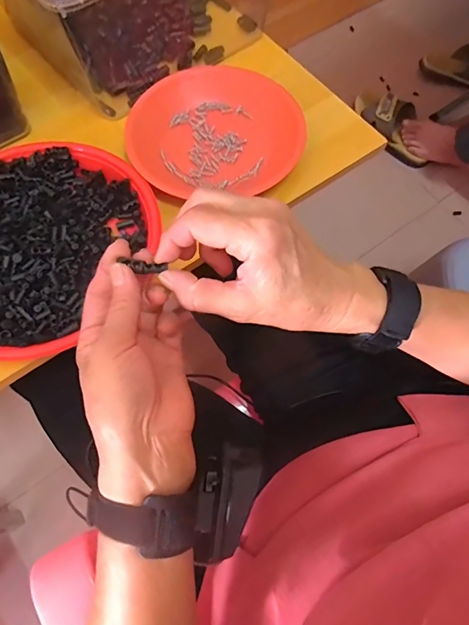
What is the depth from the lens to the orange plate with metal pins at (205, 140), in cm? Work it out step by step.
Edges: (125, 132), (307, 132)
Real span across the view ≈ 20.5 cm
Span in pixels = 307 - 125 = 182 px
Focal length ≈ 410 px
Distance = focal length · real span / span in pixels = 410 · 20.5 / 182 = 46.2 cm
